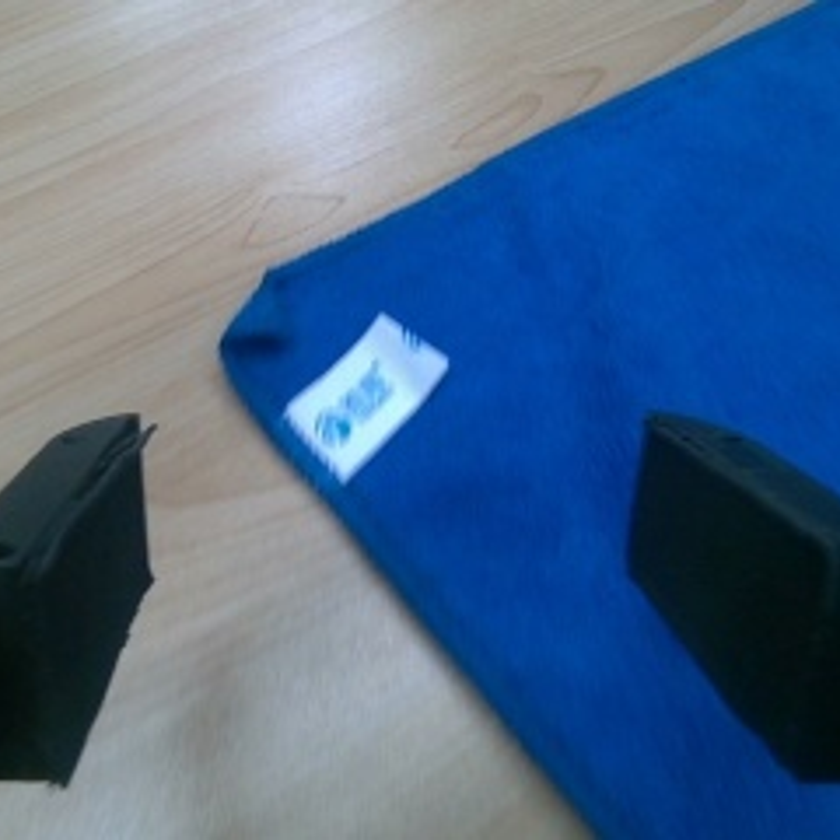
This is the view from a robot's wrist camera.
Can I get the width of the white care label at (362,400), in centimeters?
2 centimeters
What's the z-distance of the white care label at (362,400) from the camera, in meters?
0.17 meters
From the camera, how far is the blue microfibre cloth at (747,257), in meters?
0.19 meters
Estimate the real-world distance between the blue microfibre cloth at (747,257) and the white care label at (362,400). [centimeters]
11 centimeters
